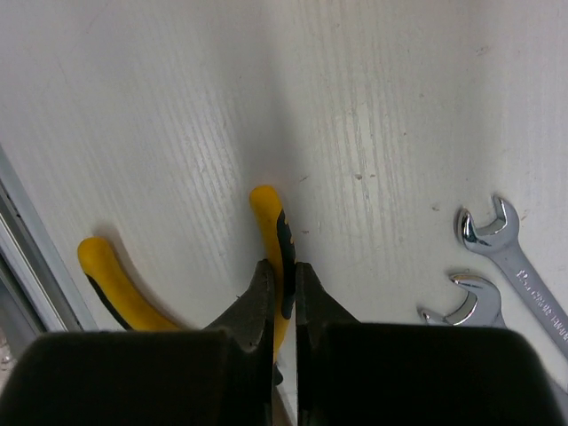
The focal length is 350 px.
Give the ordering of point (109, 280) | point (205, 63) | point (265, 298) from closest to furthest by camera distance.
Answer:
point (265, 298) → point (205, 63) → point (109, 280)

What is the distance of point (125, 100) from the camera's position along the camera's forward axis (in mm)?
125

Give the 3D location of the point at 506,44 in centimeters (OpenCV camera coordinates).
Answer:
(7.8, -6.1, 12.3)

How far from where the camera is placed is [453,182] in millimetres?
141

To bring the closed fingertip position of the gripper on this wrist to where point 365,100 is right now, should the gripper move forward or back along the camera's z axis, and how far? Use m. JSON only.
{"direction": "back", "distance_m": 0.020}

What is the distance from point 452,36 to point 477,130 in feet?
0.117

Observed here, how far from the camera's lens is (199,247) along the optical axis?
0.147 meters

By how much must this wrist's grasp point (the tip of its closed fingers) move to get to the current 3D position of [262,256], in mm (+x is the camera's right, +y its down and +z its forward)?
(-9, -5, 1)

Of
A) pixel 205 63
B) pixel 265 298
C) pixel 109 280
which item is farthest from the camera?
pixel 109 280

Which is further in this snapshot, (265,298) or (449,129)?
(449,129)

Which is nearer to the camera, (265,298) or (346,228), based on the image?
(265,298)

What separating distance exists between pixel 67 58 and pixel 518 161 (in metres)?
0.173

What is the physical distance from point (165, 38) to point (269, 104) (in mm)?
41

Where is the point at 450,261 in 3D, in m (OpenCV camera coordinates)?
(0.072, 0.020, 0.154)

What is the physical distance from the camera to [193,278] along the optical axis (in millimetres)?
153

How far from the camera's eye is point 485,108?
0.429 feet

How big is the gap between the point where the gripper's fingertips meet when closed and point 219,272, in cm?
2.8

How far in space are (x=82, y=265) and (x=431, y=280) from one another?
0.150 meters

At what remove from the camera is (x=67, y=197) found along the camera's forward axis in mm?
138

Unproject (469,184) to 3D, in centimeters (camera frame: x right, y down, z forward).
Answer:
(7.4, -1.3, 14.1)

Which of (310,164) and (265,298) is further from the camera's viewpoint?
(310,164)

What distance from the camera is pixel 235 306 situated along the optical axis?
92 millimetres

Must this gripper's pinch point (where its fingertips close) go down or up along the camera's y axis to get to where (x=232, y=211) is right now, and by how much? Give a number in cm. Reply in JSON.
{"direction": "up", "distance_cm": 2.5}

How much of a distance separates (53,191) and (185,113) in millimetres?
62

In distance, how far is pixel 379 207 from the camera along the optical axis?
0.471 feet

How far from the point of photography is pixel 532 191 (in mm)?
143

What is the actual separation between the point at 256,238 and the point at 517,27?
0.123 meters
